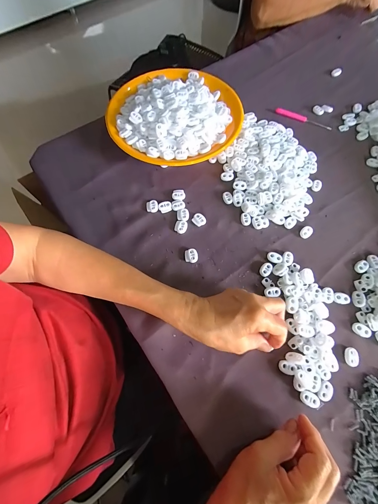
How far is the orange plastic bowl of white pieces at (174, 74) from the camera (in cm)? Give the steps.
Opposite edges: (105, 117), (244, 117)
Real size ≈ 25.4 cm
Size in the image = 244 - 105 = 139 px
Focal length ≈ 220 px
Distance = focal length · real size / size in the image = 220 · 25.4 / 139 = 40.2 cm
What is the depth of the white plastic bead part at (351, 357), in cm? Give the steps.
Opposite edges: (352, 347), (352, 367)
Real size ≈ 2.6 cm
Size in the image = 367 - 347 = 20 px
Distance = focal length · real size / size in the image = 220 · 2.6 / 20 = 28.6 cm
